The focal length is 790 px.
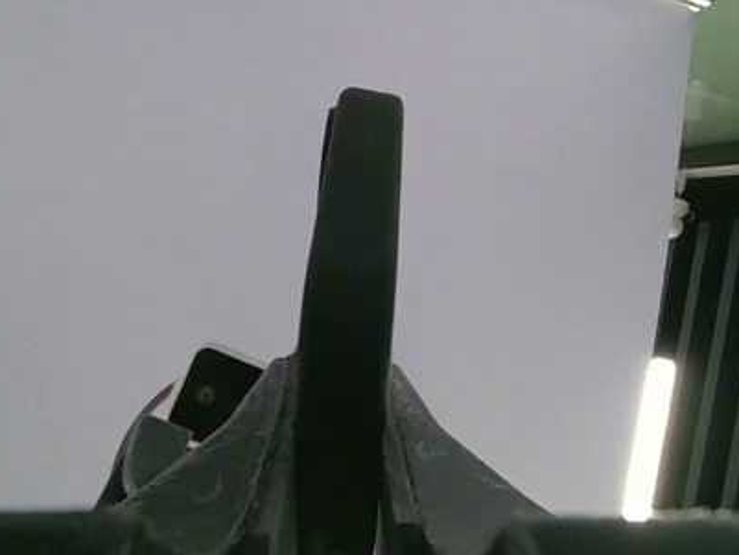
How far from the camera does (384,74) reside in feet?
2.733

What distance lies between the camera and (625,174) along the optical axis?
0.912m

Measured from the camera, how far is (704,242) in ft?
8.440

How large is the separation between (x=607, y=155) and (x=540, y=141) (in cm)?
8.4

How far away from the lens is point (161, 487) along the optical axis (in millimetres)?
84

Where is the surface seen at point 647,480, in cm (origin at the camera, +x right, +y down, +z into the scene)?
(92.5, 67.4, 265.6)

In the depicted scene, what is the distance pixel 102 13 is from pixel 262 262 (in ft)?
0.941

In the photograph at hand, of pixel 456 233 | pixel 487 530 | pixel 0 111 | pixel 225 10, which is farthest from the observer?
pixel 456 233

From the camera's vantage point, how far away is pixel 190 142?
0.784 m

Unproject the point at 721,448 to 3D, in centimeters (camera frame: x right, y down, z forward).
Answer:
(104.1, 50.7, 236.3)

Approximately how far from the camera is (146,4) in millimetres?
766

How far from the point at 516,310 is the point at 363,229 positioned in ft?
2.576

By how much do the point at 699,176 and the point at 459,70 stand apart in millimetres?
1803

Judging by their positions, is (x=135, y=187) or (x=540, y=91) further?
(x=540, y=91)

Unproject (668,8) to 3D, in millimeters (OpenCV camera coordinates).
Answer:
(345, -312, 918)

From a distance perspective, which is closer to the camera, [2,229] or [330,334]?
[330,334]

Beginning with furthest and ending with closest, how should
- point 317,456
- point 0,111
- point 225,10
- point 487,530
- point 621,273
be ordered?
point 621,273 → point 225,10 → point 0,111 → point 317,456 → point 487,530

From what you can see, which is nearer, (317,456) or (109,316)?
(317,456)

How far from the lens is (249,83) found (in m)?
0.796

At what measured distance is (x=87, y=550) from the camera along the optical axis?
3.5 cm

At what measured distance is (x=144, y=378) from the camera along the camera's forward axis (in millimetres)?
784

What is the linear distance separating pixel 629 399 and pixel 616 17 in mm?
437

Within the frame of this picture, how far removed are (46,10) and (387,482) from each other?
0.772 m
